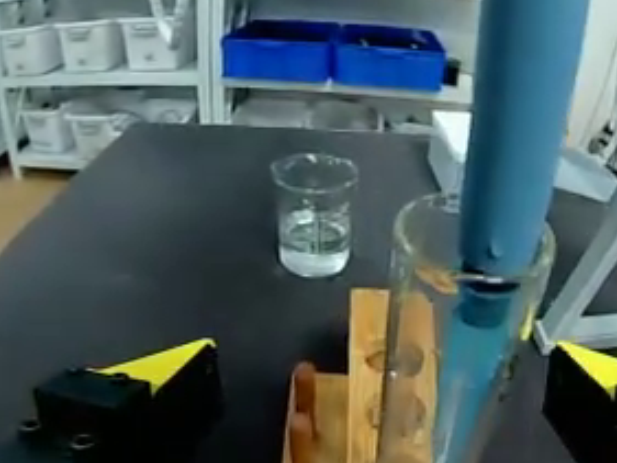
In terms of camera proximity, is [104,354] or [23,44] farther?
[23,44]

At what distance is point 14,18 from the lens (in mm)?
2034

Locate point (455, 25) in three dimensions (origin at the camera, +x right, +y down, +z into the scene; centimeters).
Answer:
(69.1, -99.9, 200.0)

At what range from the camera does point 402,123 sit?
6.435ft

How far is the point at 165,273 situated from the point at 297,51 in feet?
4.648

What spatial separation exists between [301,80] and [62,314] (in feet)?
4.949

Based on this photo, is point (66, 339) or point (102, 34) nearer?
point (66, 339)

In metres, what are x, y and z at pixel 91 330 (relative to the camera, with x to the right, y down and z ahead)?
(-0.164, 0.075, 0.315)

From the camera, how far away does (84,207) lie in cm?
45.8

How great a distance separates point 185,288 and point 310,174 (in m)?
0.136

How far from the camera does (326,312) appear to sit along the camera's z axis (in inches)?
13.45

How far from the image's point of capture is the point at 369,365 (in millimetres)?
190

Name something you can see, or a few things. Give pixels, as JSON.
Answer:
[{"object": "test tube", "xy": [411, 422]}]

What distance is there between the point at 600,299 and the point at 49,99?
258.4 cm

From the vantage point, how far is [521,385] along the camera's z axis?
272 millimetres

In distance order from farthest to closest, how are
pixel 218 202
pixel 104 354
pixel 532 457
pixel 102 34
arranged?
pixel 102 34
pixel 218 202
pixel 104 354
pixel 532 457

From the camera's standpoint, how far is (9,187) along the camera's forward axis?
2.056 metres

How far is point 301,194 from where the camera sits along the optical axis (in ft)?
1.077
